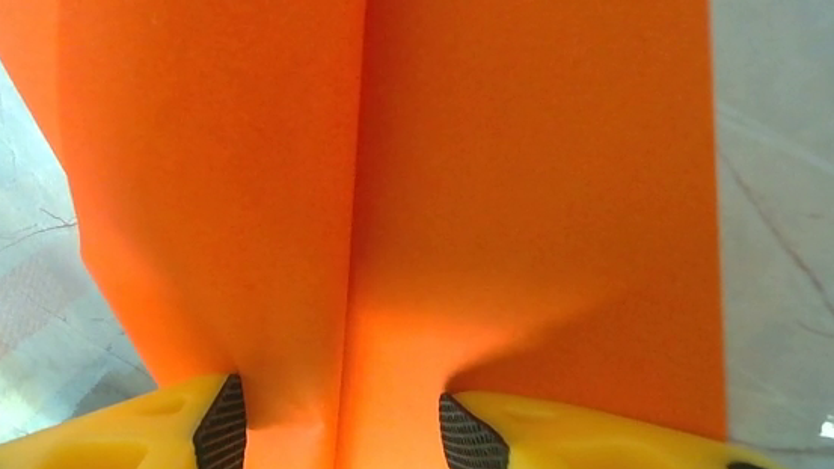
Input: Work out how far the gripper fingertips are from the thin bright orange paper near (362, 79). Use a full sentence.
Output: The Euclidean distance from the gripper fingertips to the thin bright orange paper near (362, 79) is 5.4 cm.
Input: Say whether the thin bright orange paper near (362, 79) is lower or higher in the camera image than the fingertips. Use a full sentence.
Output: In the camera image, the thin bright orange paper near (362, 79) appears higher than the fingertips.
